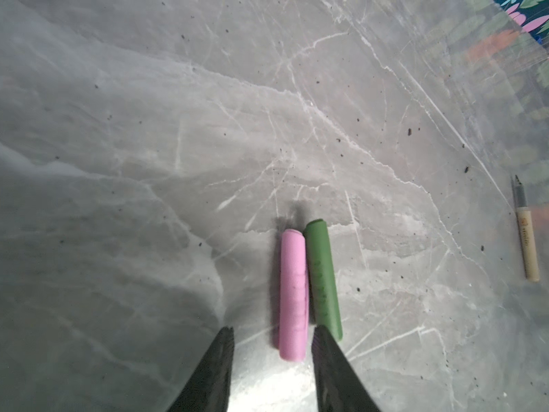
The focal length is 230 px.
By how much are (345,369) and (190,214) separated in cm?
8.4

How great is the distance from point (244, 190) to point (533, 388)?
0.380 metres

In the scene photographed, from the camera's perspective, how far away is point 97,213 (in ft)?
0.297

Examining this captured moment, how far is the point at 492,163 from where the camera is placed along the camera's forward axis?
278 mm

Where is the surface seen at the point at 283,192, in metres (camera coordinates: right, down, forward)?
(0.005, -0.007, 0.132)

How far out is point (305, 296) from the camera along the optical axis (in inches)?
4.58

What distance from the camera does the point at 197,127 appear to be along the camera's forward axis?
114 millimetres

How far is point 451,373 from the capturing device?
184 mm

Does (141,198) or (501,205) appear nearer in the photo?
(141,198)

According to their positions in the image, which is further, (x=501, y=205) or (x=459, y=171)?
(x=501, y=205)

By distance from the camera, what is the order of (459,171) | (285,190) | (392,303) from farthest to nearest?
(459,171) → (392,303) → (285,190)

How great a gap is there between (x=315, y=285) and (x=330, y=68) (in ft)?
0.456

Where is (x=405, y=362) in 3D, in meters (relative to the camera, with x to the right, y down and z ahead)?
(0.093, 0.103, 0.161)

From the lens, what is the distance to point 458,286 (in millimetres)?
207

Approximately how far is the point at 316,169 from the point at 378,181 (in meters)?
0.058

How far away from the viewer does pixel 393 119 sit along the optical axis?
192 millimetres

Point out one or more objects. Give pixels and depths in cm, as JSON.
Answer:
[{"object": "pink cap", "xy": [294, 296], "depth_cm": 11.3}, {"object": "green cap", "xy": [323, 278], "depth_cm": 11.8}, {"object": "cream pen", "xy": [528, 245], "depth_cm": 27.5}]

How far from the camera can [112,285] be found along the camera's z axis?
3.52 inches
